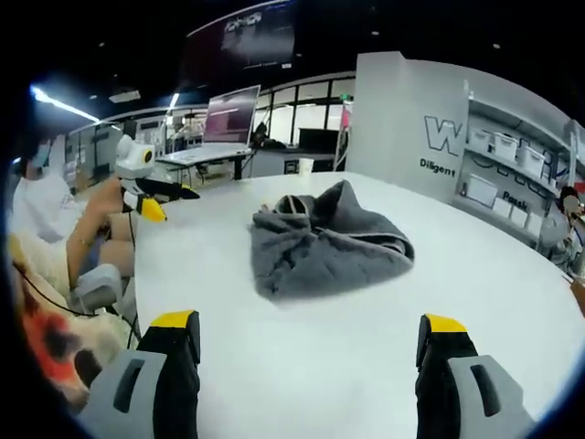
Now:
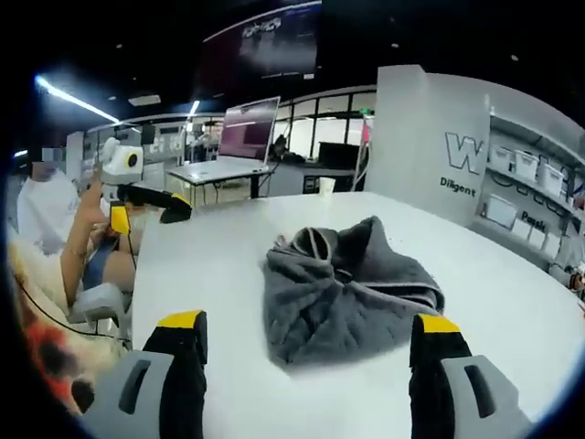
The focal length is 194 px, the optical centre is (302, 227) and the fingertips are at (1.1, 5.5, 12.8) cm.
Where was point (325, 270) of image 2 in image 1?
[303, 222]
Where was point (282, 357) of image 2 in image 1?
[269, 287]
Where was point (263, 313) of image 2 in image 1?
[251, 259]
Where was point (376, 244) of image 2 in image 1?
[347, 203]
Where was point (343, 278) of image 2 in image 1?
[320, 233]
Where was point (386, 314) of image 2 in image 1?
[357, 255]
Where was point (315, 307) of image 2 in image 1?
[296, 251]
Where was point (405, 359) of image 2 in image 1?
[379, 295]
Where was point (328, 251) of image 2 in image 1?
[306, 212]
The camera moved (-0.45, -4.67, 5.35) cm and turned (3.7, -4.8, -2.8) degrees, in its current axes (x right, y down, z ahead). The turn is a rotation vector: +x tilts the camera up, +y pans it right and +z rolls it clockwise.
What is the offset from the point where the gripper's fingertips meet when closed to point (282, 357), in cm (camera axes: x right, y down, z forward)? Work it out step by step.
In image 1: (269, 287)
Lens distortion: too large to triangulate
Depth ~ 16.3 cm
Right of the camera ~ -2.0 cm
Down from the camera ~ 13.0 cm
Offset = (right, down, depth) - fingertips = (-2.0, 13.0, 16.3) - (1.1, 5.5, 12.8) = (-3.1, 7.5, 3.5) cm
Between the fingers? no
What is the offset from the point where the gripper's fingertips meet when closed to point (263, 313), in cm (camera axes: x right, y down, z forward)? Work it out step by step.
In image 1: (251, 259)
Lens distortion: too large to triangulate
Depth ~ 23.5 cm
Right of the camera ~ -5.2 cm
Down from the camera ~ 11.3 cm
Offset = (right, down, depth) - fingertips = (-5.2, 11.3, 23.5) - (1.1, 5.5, 12.8) = (-6.3, 5.8, 10.7) cm
Between the fingers? no
